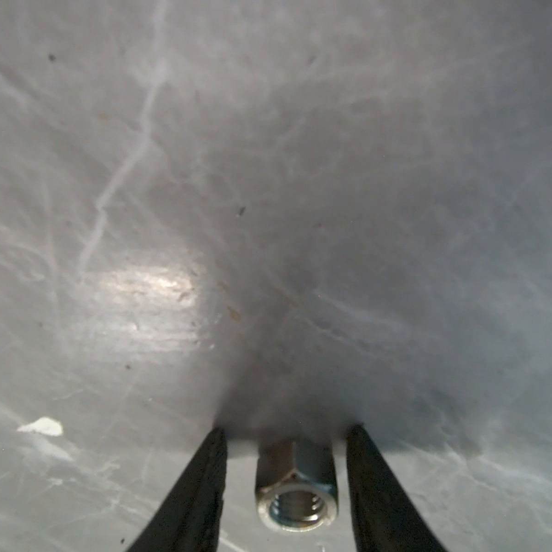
For the tool tip to get to the silver nut, move it 0.002 m right, 0.008 m down and 0.008 m back.
